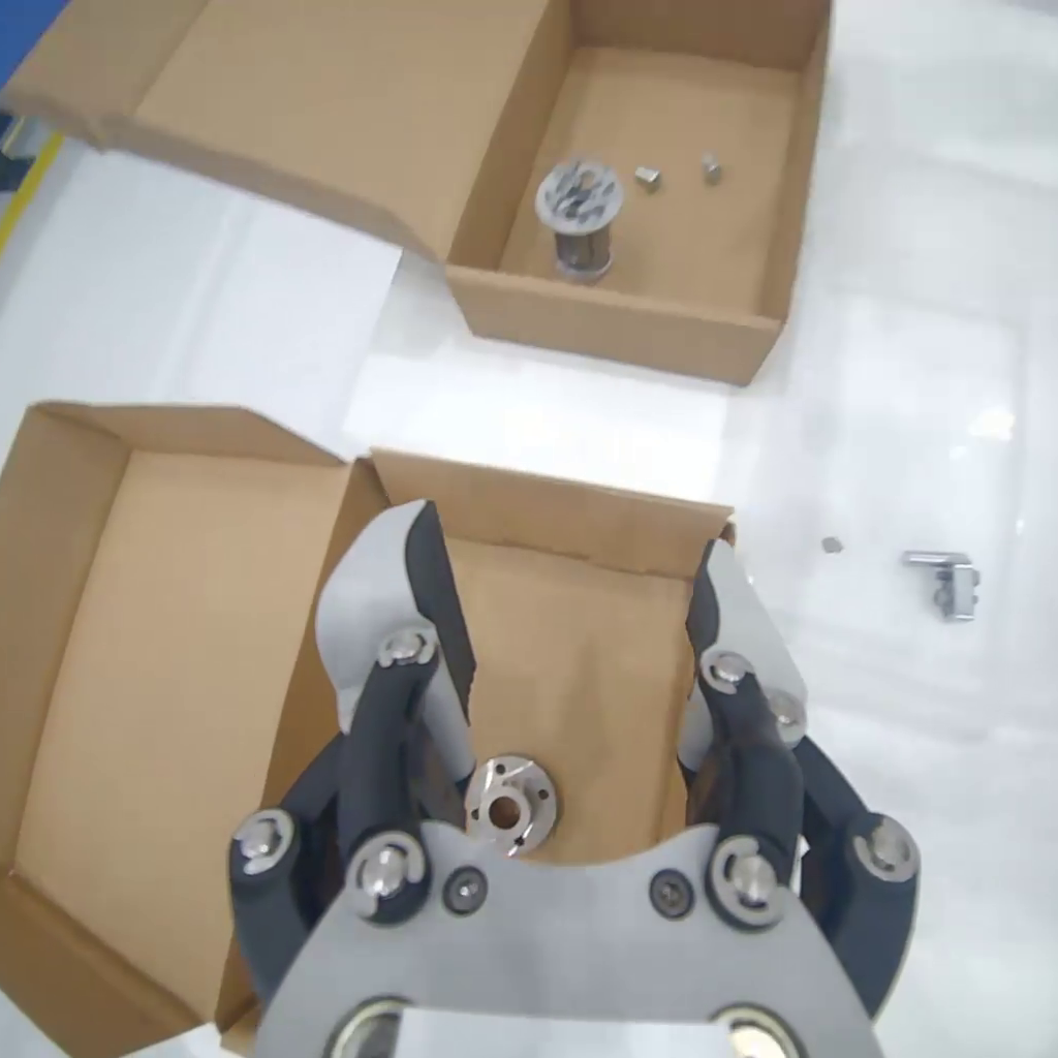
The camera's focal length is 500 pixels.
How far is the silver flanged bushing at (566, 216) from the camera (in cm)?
32.4
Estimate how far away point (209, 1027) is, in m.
0.277
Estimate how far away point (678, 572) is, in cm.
30.8
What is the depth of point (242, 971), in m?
0.244
